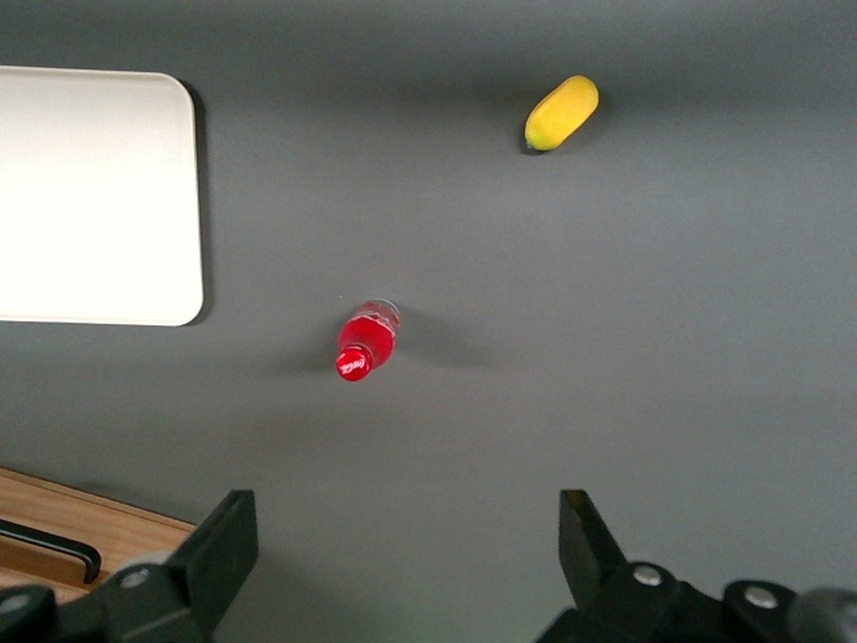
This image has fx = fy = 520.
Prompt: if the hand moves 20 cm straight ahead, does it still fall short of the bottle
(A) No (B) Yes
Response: (B)

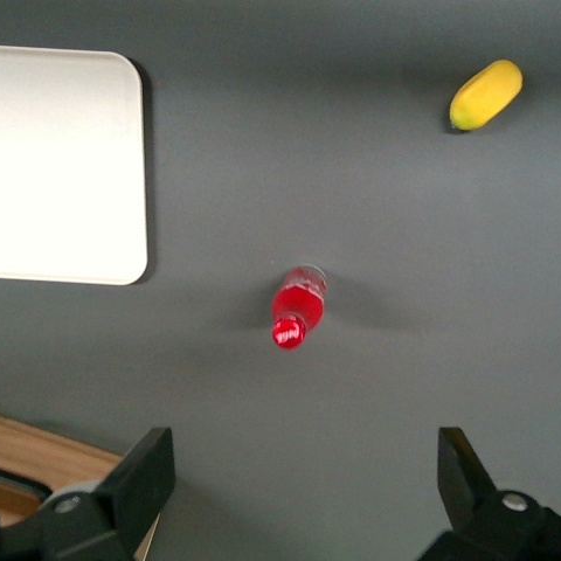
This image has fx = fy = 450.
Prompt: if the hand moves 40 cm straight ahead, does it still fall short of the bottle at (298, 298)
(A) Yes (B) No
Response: (B)

